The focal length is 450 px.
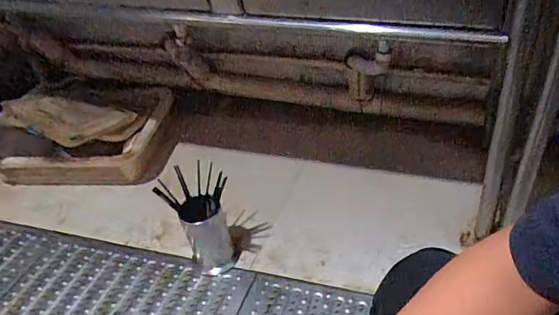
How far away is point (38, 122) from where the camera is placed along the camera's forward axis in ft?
4.626

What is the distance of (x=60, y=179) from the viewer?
152.2 cm

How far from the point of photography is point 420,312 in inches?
14.11

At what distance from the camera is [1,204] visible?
1549 millimetres

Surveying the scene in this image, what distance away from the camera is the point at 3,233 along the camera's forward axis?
1.428 metres

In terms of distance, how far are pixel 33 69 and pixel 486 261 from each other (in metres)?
1.687

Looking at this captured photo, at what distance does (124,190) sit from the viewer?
4.920 ft

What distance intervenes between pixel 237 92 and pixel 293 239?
663mm

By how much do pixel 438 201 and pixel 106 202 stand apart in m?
1.008

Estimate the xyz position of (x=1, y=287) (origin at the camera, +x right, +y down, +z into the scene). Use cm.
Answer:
(-69.7, 33.3, 127.0)

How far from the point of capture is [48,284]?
125.1 centimetres

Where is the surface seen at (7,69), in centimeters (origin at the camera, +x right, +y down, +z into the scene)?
(-88.0, -28.8, 165.5)

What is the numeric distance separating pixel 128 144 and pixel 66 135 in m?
0.160

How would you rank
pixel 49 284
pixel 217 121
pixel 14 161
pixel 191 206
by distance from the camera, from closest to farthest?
pixel 191 206
pixel 49 284
pixel 14 161
pixel 217 121

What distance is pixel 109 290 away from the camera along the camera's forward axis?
1199 mm

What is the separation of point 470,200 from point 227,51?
2.809 feet

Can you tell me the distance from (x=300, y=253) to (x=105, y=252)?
20.93 inches

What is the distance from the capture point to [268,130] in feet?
5.895

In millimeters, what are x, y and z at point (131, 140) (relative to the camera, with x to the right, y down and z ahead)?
(-431, -50, 1439)

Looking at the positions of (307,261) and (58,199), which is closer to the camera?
(307,261)

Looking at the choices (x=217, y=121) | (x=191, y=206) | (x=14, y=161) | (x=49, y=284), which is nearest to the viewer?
(x=191, y=206)

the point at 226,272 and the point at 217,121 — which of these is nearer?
the point at 226,272

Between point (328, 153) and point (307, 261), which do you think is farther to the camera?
point (328, 153)
